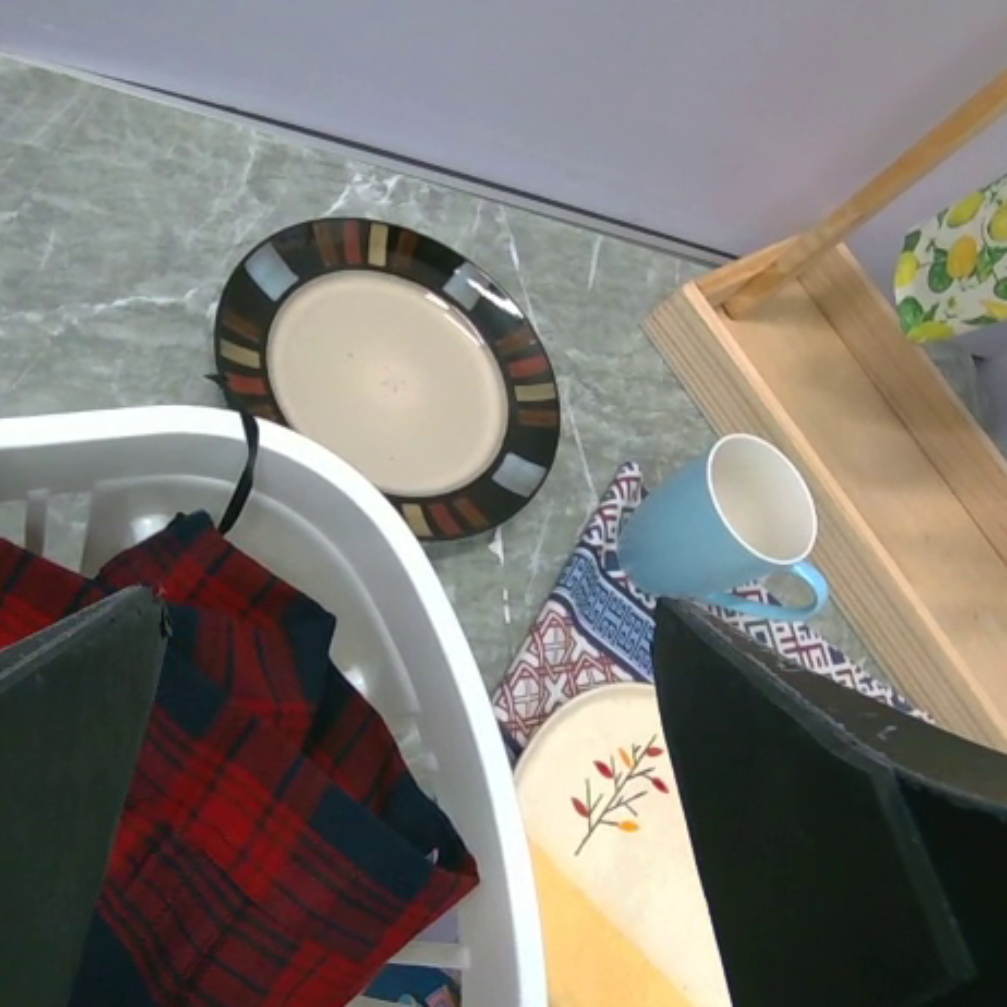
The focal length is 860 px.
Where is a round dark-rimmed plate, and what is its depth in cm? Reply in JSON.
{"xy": [362, 336], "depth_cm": 53.6}
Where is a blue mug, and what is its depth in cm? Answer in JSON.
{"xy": [716, 522], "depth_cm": 47.8}
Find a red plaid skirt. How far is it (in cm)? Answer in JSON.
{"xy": [284, 855], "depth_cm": 25.3}
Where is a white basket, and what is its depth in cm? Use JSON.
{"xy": [144, 463], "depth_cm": 29.8}
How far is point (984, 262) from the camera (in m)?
0.48
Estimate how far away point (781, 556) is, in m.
0.50
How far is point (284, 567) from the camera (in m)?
0.34
